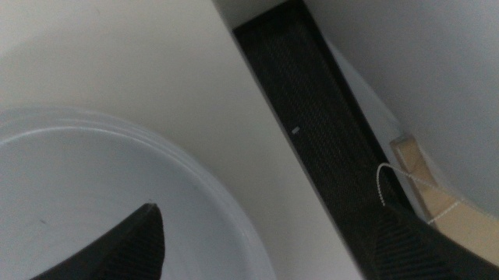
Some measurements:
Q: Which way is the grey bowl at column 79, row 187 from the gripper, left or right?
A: left
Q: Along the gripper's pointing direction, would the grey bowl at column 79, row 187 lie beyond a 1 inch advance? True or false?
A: true
